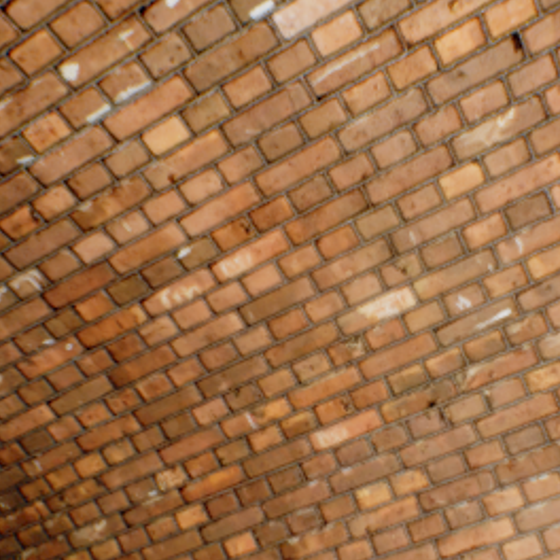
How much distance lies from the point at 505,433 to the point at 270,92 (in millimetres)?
1389

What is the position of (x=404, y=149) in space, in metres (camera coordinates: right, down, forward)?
(0.41, -0.41, 2.27)

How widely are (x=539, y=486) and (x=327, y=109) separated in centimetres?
147

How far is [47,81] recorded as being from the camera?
2292mm

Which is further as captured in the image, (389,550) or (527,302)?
(389,550)

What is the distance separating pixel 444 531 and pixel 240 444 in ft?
2.89

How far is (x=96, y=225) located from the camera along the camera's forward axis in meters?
2.55

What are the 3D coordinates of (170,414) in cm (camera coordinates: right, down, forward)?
(-43, 55, 278)

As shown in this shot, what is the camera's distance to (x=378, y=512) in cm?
250

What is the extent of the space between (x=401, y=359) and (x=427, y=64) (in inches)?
38.3

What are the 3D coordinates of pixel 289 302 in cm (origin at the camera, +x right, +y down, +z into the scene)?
(5, 9, 253)

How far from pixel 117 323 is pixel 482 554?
163cm

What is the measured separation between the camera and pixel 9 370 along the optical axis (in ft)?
9.45

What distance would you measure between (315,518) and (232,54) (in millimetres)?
1666

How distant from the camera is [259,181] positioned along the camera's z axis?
239 cm

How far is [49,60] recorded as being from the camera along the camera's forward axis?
2.25 metres

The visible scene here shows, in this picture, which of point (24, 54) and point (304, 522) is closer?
point (24, 54)

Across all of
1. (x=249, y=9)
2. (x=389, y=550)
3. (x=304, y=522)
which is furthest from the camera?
(x=304, y=522)

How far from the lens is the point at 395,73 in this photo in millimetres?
2178

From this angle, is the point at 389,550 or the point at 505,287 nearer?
the point at 505,287

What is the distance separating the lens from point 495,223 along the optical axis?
2271mm

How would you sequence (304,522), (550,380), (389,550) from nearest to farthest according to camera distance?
(550,380)
(389,550)
(304,522)

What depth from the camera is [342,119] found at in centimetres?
226
